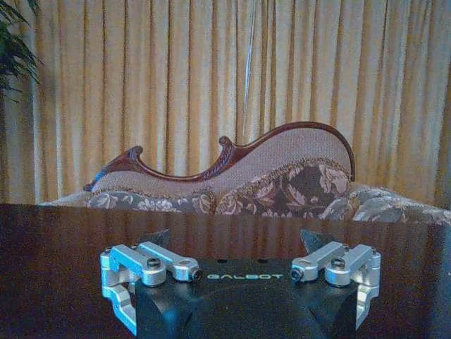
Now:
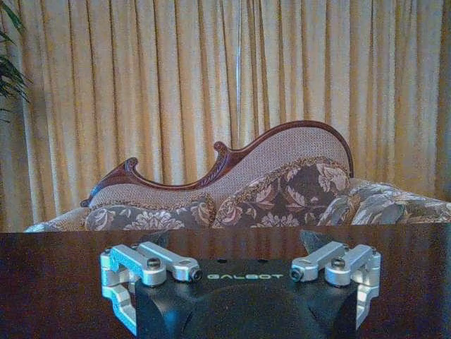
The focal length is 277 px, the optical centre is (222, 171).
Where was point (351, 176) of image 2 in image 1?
[352, 179]
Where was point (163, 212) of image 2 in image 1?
[164, 201]
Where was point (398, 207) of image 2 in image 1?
[396, 211]
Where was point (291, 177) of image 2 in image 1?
[293, 176]
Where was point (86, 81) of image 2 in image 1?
[96, 68]
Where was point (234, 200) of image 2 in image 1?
[235, 194]
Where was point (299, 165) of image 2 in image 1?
[301, 165]
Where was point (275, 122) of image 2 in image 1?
[280, 121]
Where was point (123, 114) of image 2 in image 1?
[131, 103]
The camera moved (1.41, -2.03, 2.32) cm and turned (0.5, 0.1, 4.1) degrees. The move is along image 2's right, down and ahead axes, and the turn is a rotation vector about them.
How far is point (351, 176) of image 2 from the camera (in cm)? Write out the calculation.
Same point in image 1: (352, 179)
Lens distortion: small
Without the rotation = (352, 179) rotated by (-0.5, -0.1, -4.1) degrees = (352, 172)
Disparity in y = 172 - 176 = -4 px, too small to triangulate
Depth by eye ≈ 168.0 cm
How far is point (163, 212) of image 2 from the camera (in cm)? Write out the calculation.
Same point in image 1: (164, 201)
Lens distortion: small
Without the rotation = (164, 201) rotated by (-0.5, -0.1, -4.1) degrees = (166, 208)
Disparity in y = 208 - 212 = -4 px, too small to triangulate
Depth by eye ≈ 151.9 cm
